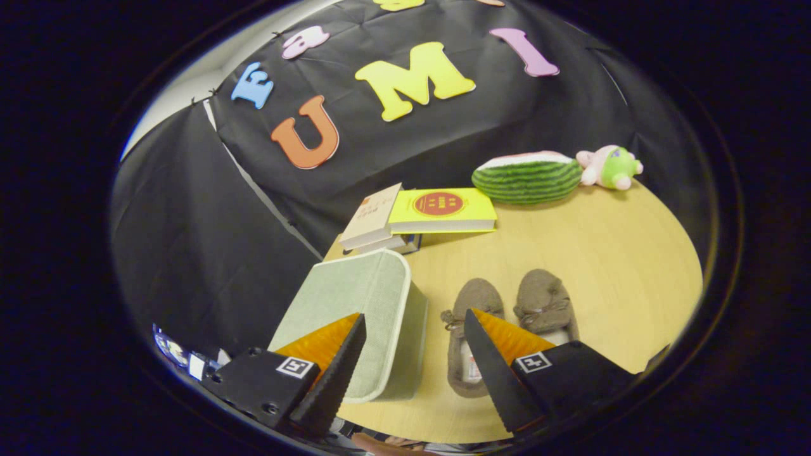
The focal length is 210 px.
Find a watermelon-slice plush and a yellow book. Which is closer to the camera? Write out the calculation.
Watermelon-slice plush: pixel (526, 177), depth ≈ 43.1 cm
Yellow book: pixel (443, 209), depth ≈ 53.5 cm
Comparison: 43.1 < 53.5
Closer: watermelon-slice plush
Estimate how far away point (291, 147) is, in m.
0.75
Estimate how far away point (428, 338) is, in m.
0.34
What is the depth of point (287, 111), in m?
0.64
